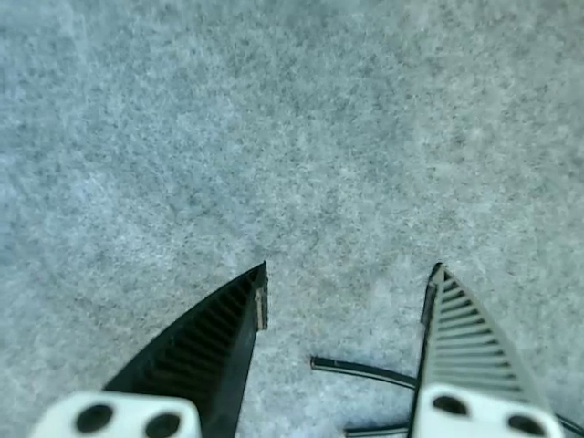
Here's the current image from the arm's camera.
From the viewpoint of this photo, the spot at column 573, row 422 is 17.1 centimetres away.
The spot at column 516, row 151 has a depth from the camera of 14.7 centimetres.
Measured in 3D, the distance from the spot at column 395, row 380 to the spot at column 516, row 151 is 9.3 centimetres.
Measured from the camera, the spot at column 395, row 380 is 15.4 centimetres away.
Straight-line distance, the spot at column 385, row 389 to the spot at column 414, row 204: 6.9 centimetres.
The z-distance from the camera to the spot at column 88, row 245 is 12.6 centimetres.
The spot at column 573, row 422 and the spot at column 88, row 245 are 20.1 centimetres apart.
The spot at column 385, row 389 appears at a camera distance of 15.4 centimetres.
